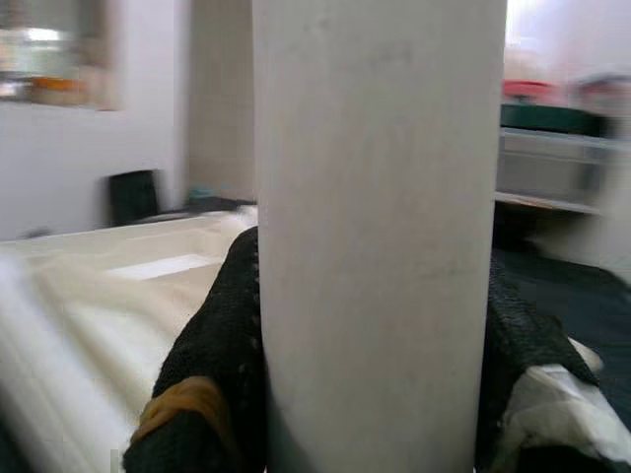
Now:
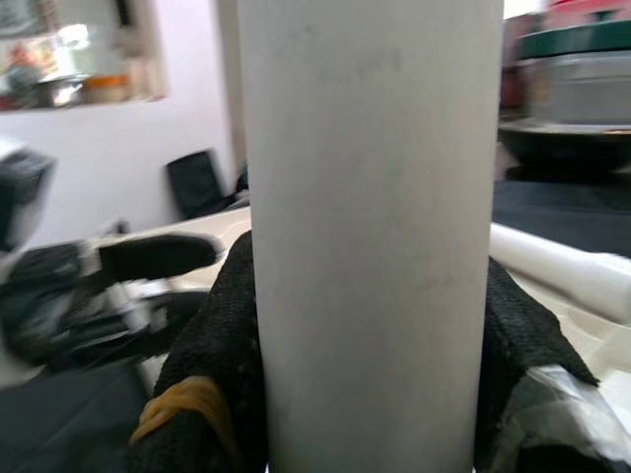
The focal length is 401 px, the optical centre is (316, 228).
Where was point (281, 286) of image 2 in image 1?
moved
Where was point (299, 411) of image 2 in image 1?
moved
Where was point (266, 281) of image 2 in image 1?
moved
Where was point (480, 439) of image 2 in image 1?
on the gripper
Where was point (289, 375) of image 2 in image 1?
moved
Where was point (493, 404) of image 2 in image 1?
on the gripper
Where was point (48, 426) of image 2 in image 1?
out of view
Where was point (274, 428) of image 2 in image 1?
on the gripper
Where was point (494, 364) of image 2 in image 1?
on the gripper
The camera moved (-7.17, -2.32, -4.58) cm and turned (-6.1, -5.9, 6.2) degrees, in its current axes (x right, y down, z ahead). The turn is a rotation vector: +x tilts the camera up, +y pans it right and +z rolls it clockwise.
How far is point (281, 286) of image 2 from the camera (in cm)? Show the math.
Same point in image 1: it moved, so can't triangulate
Estimated depth ≈ 5.6 cm
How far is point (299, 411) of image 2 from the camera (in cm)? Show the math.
Same point in image 1: it moved, so can't triangulate
Estimated depth ≈ 5.7 cm
